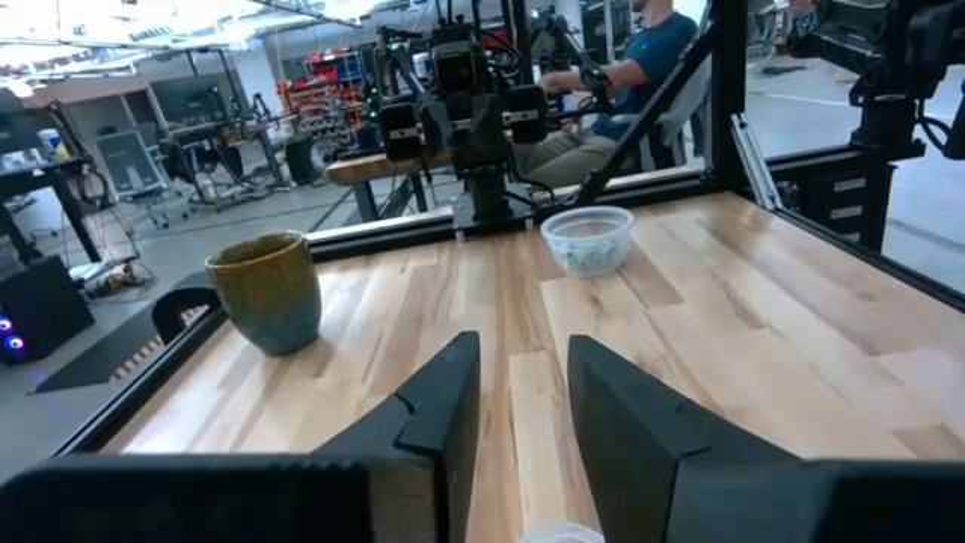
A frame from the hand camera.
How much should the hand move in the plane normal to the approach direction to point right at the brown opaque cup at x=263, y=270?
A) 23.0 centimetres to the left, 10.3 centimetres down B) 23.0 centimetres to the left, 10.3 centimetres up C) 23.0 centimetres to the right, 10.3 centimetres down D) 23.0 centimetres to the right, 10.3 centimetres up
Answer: A
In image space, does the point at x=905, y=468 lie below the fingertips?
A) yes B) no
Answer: A
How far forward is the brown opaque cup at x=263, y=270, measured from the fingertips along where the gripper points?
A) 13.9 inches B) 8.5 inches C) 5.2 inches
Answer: A
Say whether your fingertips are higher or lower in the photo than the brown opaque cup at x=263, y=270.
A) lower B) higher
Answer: A
